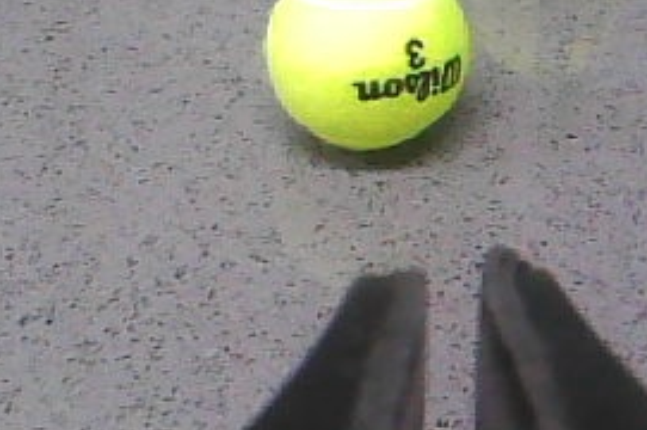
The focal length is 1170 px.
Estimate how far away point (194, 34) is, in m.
0.46
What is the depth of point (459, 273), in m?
0.36
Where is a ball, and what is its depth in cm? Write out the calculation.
Pixel: (366, 39)
Edges: (266, 48), (469, 48)
Size in the image = 469 − 266 = 203 px
Actual size ≈ 6.6 cm
Distance from the camera = focal length × actual size / size in the image = 1170 × 6.6 / 203 = 38.0 cm
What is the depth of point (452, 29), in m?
0.38
